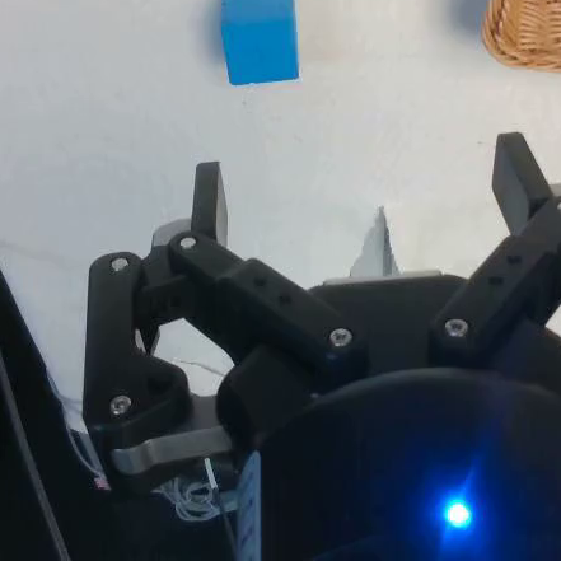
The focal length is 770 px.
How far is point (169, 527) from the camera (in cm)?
113.0
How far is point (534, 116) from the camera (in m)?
0.628
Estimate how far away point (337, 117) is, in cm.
63.2
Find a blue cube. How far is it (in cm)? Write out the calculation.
Pixel: (257, 10)
Edges: (223, 36), (295, 30)
Size in the image = sqrt((295 - 223)^2 + (36 - 30)^2) = 72 px
Actual size: about 4.9 cm
Depth = focal length * actual size / size in the image = 770 * 4.9 / 72 = 52.4 cm
